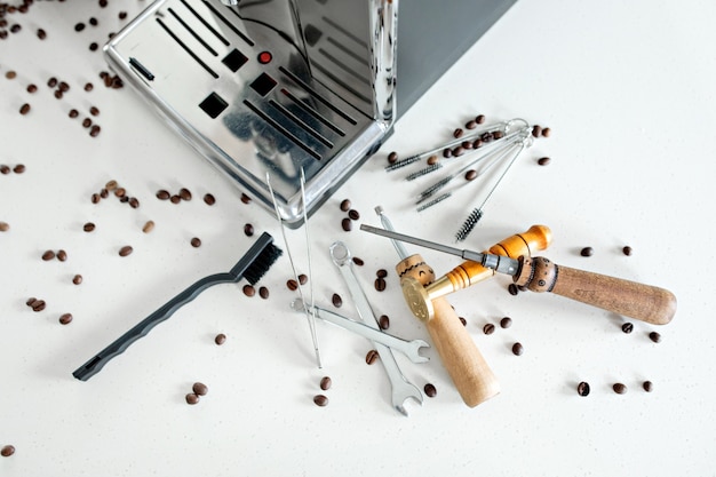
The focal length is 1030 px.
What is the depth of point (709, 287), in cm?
77.3
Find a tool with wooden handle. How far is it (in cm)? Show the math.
Location: (539, 280)
Edges: (360, 228), (674, 301)
Size in pixels = √((674 − 360)² + (301 − 228)²) = 322 px
True size ≈ 22.7 cm
Depth = focal length × true size ÷ size in pixels = 1030 × 22.7 ÷ 322 = 72.6 cm
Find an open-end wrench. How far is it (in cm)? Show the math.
Location: (365, 315)
Edges: (335, 241), (406, 415)
Size in pixels = √((406 − 335)² + (415 − 241)²) = 188 px
True size ≈ 13.8 cm
Depth = focal length × true size ÷ size in pixels = 1030 × 13.8 ÷ 188 = 75.6 cm
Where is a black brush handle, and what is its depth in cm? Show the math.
Location: (149, 325)
Edges: (74, 376), (230, 273)
Size in pixels = √((230 − 74)² + (376 − 273)²) = 187 px
True size ≈ 13.7 cm
Depth = focal length × true size ÷ size in pixels = 1030 × 13.7 ÷ 187 = 75.5 cm
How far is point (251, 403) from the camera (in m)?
0.757
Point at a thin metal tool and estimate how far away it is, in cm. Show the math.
Location: (292, 262)
Edges: (267, 173), (319, 367)
Size in pixels = √((319 − 267)² + (367 − 173)²) = 201 px
True size ≈ 15.1 cm
Depth = focal length × true size ÷ size in pixels = 1030 × 15.1 ÷ 201 = 77.4 cm
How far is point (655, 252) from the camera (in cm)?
78.0
